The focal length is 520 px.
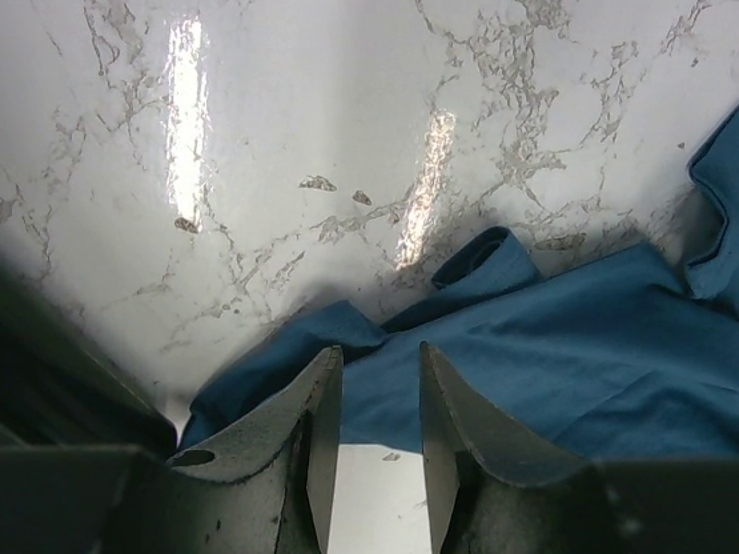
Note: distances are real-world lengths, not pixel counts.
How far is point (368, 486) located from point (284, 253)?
17.7cm

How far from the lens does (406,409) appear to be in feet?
0.93

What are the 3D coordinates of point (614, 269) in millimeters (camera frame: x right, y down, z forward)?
(121, -4, 253)

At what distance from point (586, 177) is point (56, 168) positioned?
0.23 metres

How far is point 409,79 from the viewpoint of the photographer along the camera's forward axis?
21.8 centimetres

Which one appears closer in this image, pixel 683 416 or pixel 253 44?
pixel 253 44

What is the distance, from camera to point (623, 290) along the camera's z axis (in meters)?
0.26

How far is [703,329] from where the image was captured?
10.16 inches

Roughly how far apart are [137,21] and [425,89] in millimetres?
113

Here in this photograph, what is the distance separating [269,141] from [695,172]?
0.662ft

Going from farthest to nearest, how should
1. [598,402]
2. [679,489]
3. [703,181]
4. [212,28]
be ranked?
[598,402] → [703,181] → [212,28] → [679,489]

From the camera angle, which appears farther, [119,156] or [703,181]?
[703,181]

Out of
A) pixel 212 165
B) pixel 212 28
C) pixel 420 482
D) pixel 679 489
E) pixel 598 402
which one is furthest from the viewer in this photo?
pixel 420 482

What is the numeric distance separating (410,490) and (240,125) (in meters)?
0.26

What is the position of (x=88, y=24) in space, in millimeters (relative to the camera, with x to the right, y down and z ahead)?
(-103, -92, 195)

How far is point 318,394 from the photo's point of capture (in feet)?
0.34

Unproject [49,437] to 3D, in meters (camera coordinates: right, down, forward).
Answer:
(-0.129, 0.065, 0.210)

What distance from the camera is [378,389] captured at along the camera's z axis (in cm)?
26.8

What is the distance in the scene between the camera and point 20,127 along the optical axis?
209mm

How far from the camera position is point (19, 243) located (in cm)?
23.1

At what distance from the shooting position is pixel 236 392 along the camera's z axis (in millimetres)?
273

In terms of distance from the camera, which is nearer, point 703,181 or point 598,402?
point 703,181

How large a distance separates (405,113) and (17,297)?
0.18m
